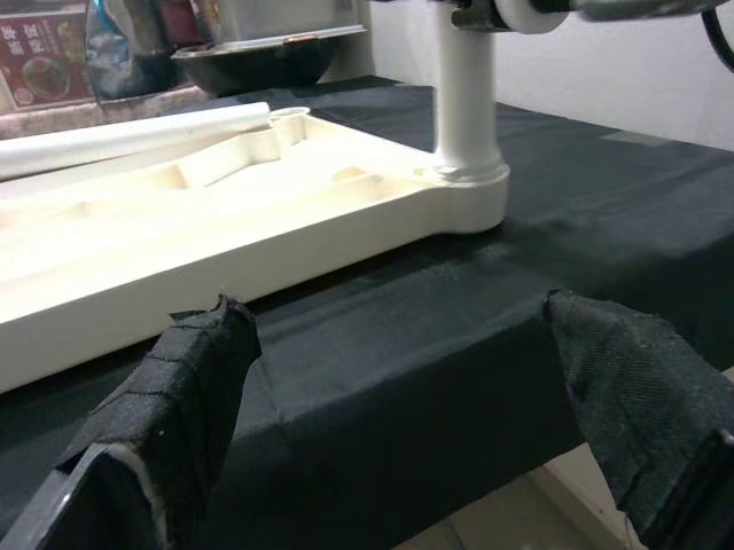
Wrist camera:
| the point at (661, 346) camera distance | 73 millimetres |
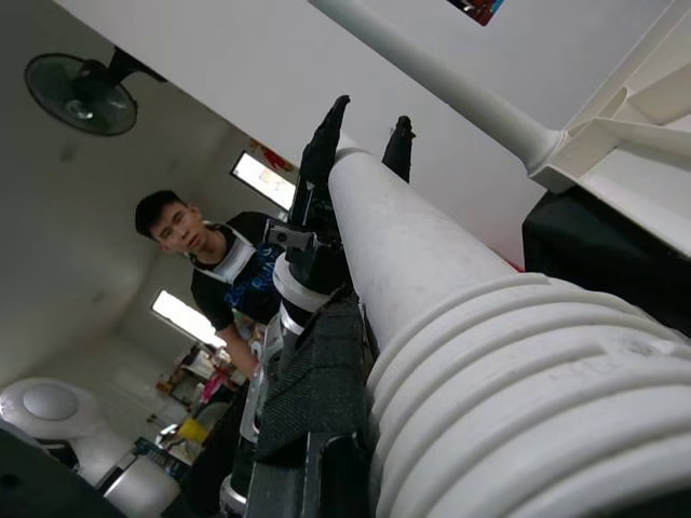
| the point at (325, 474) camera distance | 66 millimetres |
